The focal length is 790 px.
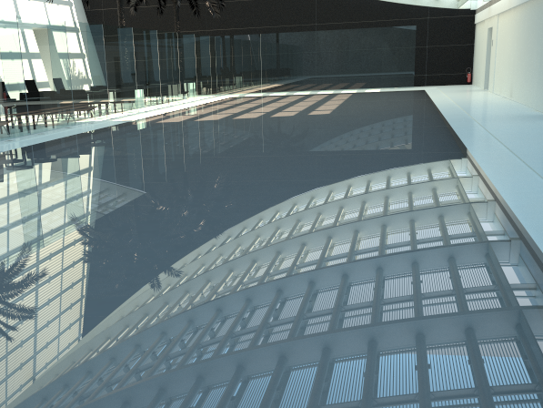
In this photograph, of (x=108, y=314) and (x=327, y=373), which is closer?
(x=327, y=373)

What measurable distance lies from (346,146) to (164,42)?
59.0 ft

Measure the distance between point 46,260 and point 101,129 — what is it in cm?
1471

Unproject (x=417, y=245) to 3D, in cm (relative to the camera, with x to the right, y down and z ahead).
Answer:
(117, 34, 648)

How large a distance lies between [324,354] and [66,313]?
5.77ft

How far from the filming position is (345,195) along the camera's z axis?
9065mm

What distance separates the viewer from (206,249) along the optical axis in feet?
21.5

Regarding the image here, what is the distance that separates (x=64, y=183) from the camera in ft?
35.6

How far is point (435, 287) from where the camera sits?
5.25m

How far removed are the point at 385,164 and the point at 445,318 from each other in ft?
23.5

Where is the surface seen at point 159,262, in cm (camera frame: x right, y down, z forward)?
(-87, 45, 614)

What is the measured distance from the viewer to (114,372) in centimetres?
385

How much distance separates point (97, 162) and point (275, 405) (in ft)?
34.0

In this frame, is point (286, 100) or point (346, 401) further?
point (286, 100)

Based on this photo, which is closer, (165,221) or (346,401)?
(346,401)

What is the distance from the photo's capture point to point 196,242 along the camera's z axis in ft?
22.4

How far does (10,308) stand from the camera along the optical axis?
501 centimetres

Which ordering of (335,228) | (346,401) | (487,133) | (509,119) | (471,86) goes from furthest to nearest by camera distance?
1. (471,86)
2. (509,119)
3. (487,133)
4. (335,228)
5. (346,401)

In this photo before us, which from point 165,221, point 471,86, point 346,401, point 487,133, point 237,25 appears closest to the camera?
point 346,401

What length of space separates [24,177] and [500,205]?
6894 mm

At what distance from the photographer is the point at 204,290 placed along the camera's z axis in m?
5.33

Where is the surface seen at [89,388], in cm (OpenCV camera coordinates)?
(-86, 86, 365)

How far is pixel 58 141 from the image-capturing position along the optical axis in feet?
57.7
